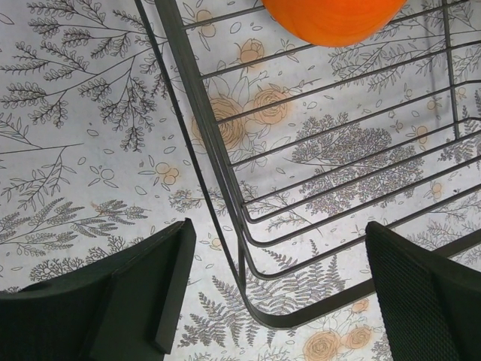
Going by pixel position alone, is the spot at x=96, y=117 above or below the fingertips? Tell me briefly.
In the camera image, the spot at x=96, y=117 is above the fingertips.
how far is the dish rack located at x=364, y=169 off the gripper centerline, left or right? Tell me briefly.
7.3 cm right, more or less.
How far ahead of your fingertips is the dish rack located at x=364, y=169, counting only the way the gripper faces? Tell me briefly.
It's 10.9 cm.
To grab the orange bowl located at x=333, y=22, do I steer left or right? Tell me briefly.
I'd say right.
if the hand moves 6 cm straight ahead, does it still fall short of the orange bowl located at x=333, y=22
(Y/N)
Y
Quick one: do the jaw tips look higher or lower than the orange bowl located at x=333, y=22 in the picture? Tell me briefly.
The jaw tips are lower in the picture.
